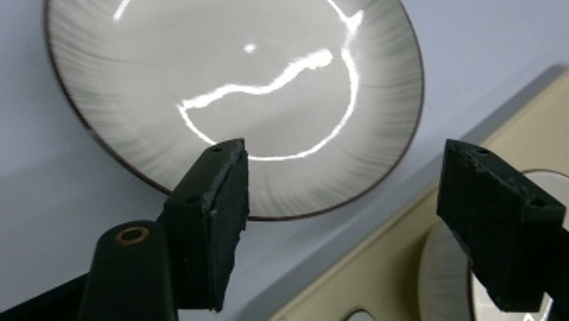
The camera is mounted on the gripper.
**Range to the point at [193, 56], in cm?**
18.6 cm.

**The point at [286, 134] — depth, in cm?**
19.1 cm.

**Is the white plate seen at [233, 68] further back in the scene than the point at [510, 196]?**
Yes.

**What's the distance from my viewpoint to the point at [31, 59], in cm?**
16.9 cm.

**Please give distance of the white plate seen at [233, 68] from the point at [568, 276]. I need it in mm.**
165 mm.

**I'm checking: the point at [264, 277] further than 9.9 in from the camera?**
No.

